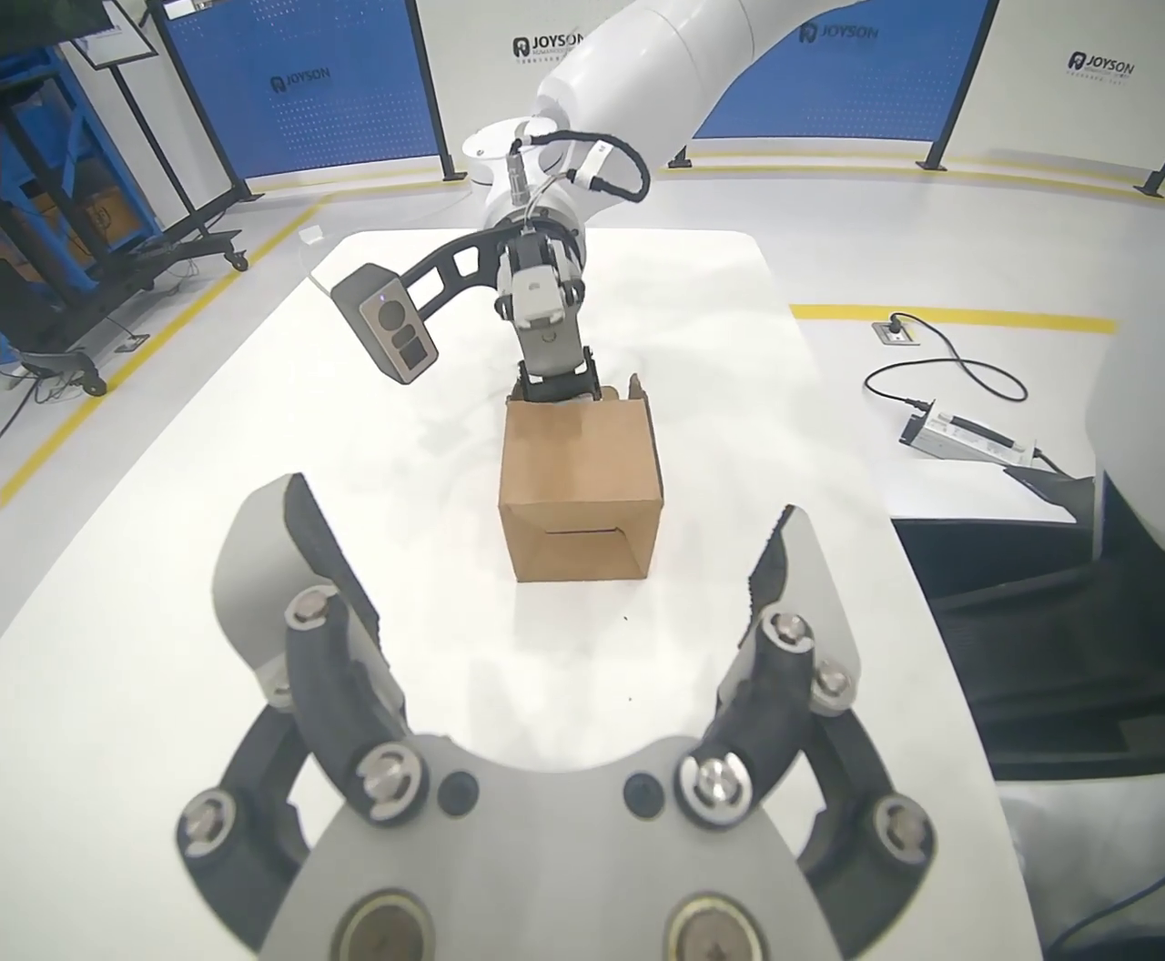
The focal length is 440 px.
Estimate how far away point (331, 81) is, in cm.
235.1
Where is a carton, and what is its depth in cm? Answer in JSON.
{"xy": [582, 454], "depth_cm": 22.9}
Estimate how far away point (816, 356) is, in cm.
134.2
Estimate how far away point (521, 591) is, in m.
0.269
